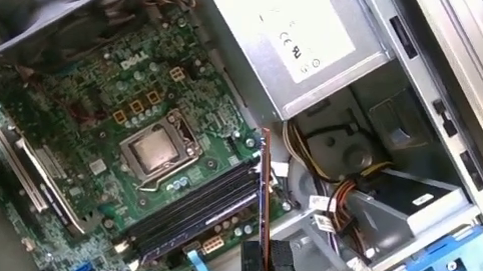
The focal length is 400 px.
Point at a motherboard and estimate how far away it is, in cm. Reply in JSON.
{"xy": [116, 159], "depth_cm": 38.0}
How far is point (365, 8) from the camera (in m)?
0.239
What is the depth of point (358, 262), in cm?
25.2
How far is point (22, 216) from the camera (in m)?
0.374
